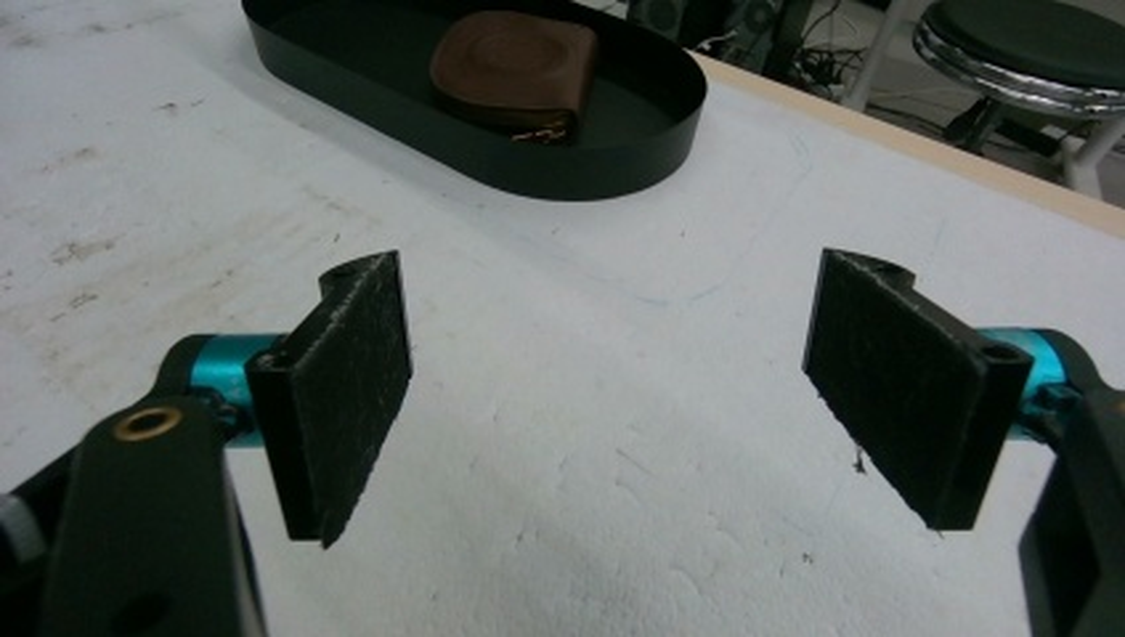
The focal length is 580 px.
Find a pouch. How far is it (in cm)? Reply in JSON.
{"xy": [516, 67], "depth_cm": 30.2}
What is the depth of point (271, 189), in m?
0.27
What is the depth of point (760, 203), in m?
0.28
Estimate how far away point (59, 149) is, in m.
0.28
